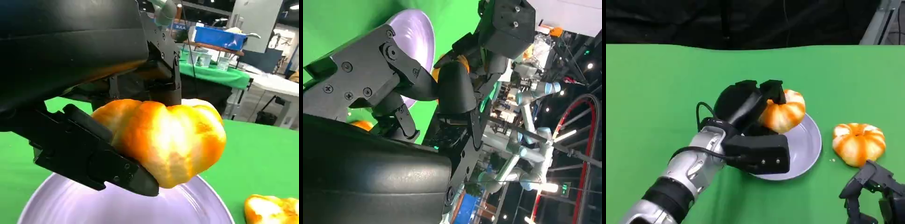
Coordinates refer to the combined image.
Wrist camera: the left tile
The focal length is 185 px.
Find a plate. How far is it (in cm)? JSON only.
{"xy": [69, 207], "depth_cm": 18.5}
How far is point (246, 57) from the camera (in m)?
1.38
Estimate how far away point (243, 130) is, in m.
0.46
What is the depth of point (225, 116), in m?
0.87
